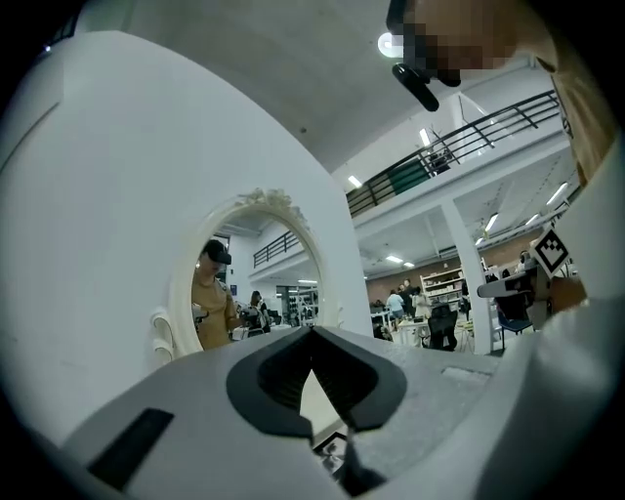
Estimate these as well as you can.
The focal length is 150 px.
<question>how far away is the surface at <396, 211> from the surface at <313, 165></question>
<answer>2217 millimetres</answer>
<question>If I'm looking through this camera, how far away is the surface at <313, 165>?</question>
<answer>941 millimetres</answer>
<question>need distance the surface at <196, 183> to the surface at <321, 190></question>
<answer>675 millimetres</answer>
